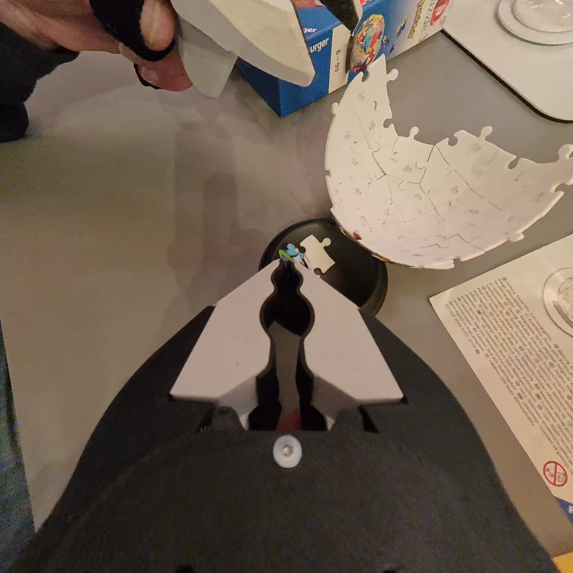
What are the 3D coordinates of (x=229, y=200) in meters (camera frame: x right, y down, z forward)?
(-0.046, -0.071, 0.198)

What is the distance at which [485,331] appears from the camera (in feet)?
0.514

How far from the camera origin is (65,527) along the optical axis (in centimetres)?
4.3

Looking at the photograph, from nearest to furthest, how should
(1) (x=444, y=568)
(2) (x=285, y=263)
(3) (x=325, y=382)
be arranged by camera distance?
(1) (x=444, y=568) < (3) (x=325, y=382) < (2) (x=285, y=263)

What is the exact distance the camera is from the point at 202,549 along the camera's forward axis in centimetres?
3.8

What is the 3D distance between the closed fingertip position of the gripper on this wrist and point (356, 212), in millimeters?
62

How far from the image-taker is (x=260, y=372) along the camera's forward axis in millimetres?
70

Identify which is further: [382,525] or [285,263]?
[285,263]

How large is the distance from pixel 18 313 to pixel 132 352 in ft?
0.316

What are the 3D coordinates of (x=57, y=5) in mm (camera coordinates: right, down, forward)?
(-120, -148, 126)

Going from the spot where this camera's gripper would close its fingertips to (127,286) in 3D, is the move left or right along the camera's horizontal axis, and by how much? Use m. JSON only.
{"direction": "left", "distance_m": 0.119}

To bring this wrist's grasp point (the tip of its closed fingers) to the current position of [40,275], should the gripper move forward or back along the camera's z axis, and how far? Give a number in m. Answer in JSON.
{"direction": "forward", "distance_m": 0.033}

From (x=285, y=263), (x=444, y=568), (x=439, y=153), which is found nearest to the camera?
(x=444, y=568)

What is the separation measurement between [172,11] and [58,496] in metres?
0.255

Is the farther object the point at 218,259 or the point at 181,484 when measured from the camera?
the point at 218,259

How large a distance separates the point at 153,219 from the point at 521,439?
0.287 meters

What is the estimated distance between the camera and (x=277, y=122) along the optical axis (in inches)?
8.67

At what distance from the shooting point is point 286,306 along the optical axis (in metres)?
0.158

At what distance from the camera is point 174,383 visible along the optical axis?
67 mm

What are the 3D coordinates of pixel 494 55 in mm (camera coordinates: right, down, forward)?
(194, -216, 224)

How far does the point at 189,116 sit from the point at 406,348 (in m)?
0.269

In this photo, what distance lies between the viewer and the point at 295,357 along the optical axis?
15.8cm

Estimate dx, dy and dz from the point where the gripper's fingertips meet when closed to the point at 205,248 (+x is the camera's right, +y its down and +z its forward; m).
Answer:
(-0.063, -0.015, 0.033)

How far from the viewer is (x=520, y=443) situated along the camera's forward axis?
137 mm

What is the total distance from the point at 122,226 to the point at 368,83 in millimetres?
205

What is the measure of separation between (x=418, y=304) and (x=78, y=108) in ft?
1.181

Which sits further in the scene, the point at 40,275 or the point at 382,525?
the point at 40,275
